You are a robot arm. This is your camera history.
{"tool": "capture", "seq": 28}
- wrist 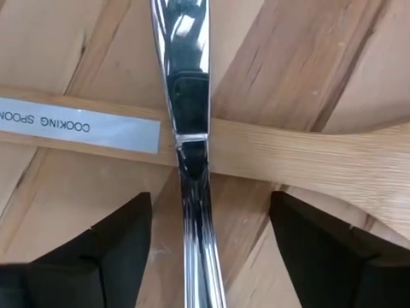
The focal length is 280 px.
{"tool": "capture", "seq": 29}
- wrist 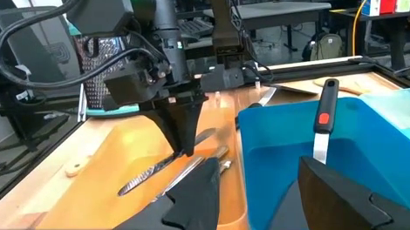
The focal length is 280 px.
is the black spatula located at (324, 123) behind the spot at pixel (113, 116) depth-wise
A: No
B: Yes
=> A
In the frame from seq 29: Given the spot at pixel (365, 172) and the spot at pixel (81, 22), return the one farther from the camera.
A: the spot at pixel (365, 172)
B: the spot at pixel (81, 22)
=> A
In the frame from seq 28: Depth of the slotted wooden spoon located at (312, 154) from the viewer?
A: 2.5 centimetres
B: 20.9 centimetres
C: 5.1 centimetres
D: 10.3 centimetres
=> D
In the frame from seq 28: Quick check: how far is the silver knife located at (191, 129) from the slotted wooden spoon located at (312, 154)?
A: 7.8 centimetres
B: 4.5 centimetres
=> B
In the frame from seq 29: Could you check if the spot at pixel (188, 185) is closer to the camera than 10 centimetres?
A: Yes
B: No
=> A
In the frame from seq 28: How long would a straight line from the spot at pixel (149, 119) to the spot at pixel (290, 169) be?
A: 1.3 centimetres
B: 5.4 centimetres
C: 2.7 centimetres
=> B
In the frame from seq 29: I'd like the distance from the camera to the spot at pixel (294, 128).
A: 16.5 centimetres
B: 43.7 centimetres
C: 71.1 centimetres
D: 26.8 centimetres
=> B
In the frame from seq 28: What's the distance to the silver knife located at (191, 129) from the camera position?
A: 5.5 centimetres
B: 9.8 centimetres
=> B
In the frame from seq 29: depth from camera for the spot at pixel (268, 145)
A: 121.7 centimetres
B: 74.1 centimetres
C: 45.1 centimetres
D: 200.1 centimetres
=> C
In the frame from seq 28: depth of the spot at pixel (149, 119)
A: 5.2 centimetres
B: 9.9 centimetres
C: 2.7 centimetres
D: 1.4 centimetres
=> B
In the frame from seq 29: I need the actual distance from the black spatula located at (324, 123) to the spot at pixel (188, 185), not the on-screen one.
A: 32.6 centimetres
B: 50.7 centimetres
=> A
